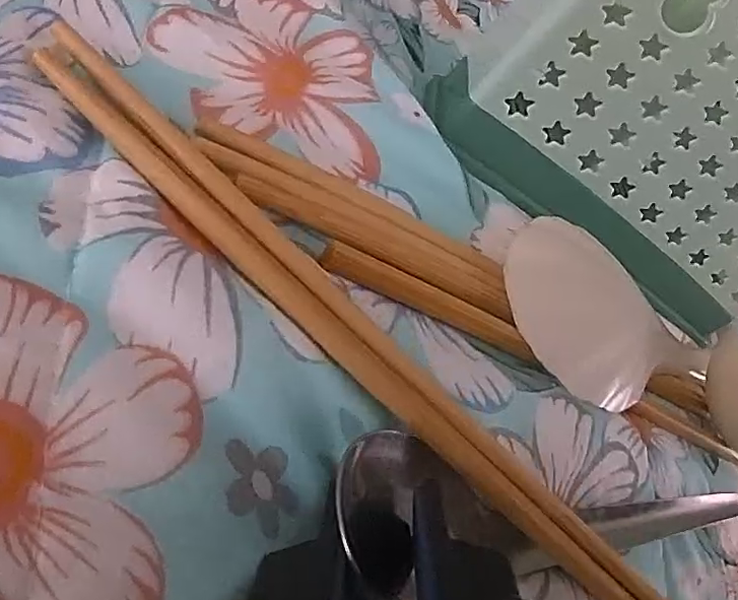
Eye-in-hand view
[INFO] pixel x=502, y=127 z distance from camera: 22 centimeters
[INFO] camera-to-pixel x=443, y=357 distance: 15 centimeters
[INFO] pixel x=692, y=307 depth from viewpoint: 27 centimeters
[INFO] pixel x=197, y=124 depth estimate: 14 centimeters
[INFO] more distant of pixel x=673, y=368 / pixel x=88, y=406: pixel x=673, y=368
